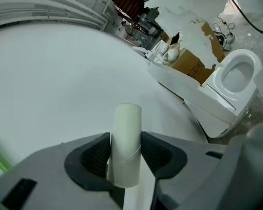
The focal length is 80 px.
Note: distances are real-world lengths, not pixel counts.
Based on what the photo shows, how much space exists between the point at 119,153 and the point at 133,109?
2.31 inches

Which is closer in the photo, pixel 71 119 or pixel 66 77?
pixel 71 119

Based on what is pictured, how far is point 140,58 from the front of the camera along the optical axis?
125.6 cm

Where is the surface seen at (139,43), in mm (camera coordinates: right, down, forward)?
(512, -3399, 3569)

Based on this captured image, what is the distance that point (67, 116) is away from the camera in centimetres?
15.3

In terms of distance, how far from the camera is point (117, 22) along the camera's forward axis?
2796 mm

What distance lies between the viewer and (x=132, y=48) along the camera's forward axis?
70.25 inches

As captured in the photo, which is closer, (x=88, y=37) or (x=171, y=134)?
(x=171, y=134)

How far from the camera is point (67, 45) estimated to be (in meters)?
0.32

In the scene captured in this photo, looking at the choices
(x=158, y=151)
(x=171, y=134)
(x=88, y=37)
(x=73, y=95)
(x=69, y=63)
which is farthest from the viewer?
(x=88, y=37)

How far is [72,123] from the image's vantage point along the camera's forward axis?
153mm

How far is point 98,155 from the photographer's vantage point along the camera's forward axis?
0.226 feet

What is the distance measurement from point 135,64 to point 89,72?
0.60 metres

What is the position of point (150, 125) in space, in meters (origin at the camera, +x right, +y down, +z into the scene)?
(0.073, 0.082, 0.301)

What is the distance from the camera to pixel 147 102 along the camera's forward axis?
1.299 ft

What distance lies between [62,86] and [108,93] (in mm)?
158

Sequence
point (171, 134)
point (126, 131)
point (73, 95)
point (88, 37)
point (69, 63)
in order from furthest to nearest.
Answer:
point (88, 37), point (171, 134), point (69, 63), point (73, 95), point (126, 131)

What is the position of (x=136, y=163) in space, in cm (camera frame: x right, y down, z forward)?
(0.8, 7.7, 9.1)

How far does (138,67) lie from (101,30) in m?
3.32

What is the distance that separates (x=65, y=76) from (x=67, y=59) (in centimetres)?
13.2

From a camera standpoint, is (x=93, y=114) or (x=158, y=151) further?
(x=93, y=114)

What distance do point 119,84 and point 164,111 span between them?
0.970ft

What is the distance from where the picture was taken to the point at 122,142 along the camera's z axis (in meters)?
0.09
